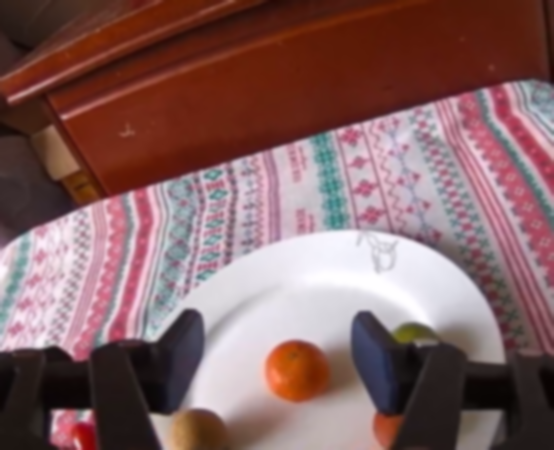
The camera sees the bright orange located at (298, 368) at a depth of 22.4 cm.
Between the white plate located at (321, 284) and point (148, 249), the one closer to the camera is the white plate located at (321, 284).
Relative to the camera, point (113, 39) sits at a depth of 33.6 cm.
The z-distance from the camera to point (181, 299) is 32.3 cm.
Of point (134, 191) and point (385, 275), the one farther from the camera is point (134, 191).
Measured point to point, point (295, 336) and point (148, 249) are 16.7 cm apart.
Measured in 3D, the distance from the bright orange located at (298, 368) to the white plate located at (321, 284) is 7.5 cm.
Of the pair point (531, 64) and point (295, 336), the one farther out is point (531, 64).
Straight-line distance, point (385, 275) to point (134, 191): 24.6 cm.
